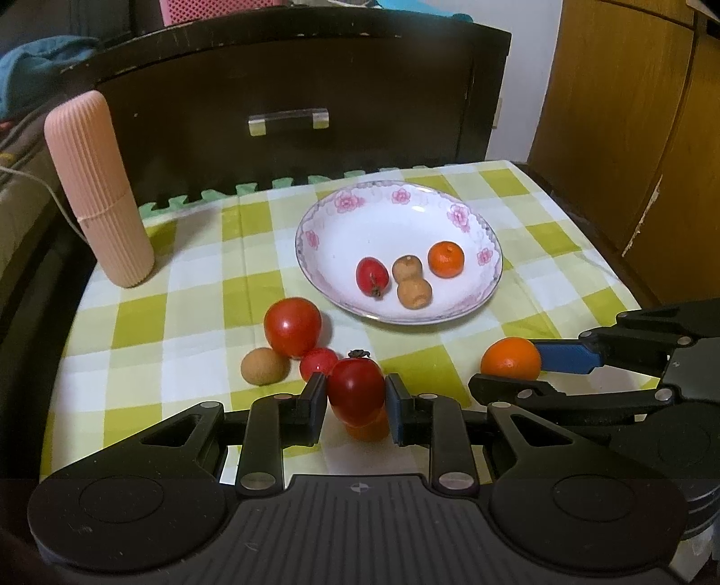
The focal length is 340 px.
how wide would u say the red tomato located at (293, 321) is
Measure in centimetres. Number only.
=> 4.0
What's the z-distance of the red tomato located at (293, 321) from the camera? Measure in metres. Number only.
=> 0.226
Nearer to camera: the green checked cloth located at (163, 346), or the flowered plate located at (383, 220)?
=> green checked cloth
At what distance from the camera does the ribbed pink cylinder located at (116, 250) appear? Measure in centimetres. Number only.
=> 24.1
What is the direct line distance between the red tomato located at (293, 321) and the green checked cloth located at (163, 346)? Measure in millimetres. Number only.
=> 122
